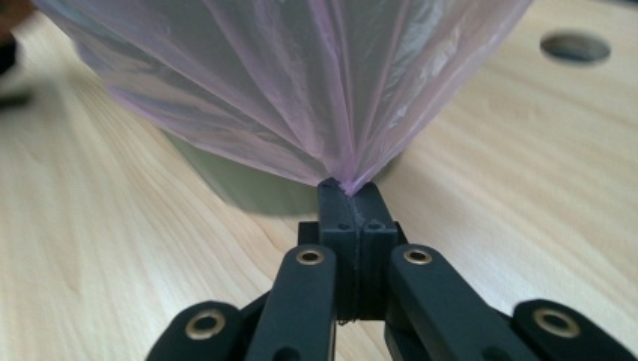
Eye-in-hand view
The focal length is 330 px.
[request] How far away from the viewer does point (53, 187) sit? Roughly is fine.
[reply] around 10 in
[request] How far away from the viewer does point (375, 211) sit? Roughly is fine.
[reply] around 4 in
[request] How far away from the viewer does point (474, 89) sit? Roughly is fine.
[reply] around 10 in
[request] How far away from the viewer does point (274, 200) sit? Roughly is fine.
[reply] around 8 in
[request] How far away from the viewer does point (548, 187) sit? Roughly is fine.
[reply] around 8 in
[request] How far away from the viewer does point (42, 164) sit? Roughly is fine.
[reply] around 10 in
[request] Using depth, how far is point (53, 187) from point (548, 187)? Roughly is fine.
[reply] around 14 in
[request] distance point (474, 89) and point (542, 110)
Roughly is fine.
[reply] around 2 in
